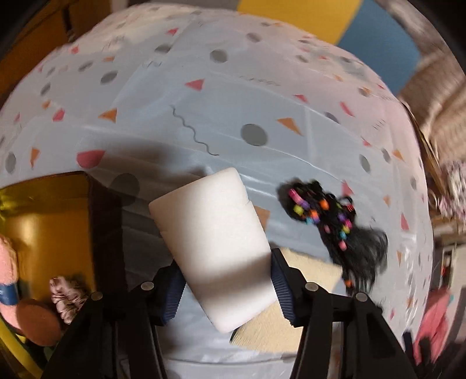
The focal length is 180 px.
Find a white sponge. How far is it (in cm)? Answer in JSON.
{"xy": [215, 248], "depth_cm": 9.2}
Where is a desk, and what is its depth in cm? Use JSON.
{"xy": [262, 96], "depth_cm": 19.8}
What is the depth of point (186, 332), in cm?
11.9
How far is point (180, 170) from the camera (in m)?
0.150
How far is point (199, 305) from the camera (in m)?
0.127
